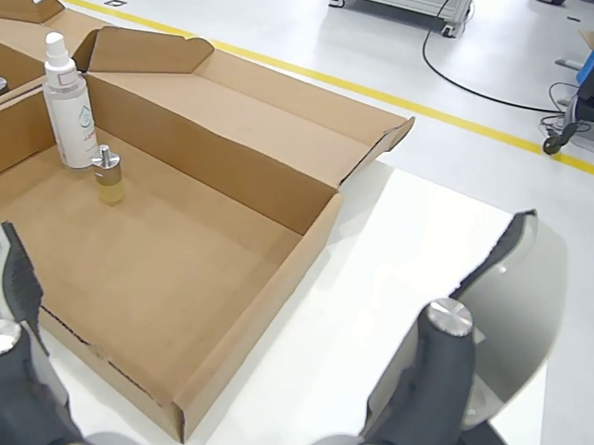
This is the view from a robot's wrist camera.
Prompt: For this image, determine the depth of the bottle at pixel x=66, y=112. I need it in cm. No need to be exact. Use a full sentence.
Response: From the lens, the bottle at pixel x=66, y=112 is about 40 centimetres away.

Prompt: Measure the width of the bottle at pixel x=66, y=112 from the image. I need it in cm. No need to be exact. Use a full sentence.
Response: The bottle at pixel x=66, y=112 measures 4 centimetres across.

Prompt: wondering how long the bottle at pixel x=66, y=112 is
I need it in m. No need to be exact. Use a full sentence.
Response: Taking its longest dimension, the bottle at pixel x=66, y=112 measures about 0.14 metres.

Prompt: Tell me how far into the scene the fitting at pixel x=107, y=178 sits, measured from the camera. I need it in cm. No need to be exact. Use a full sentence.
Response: In camera coordinates, the fitting at pixel x=107, y=178 has a depth of 40 centimetres.

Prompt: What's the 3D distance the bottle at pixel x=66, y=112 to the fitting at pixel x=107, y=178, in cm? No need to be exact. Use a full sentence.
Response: The distance separating the bottle at pixel x=66, y=112 and the fitting at pixel x=107, y=178 is roughly 8 centimetres.

